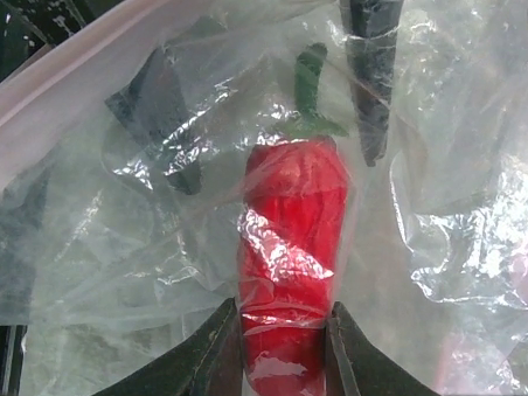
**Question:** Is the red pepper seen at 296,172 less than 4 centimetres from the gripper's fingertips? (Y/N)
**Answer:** N.

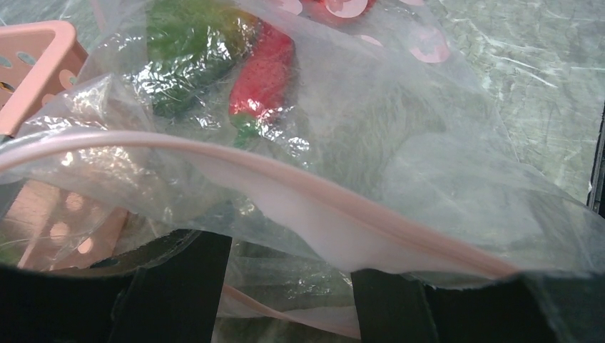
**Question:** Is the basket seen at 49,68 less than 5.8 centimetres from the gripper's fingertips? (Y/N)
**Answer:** N.

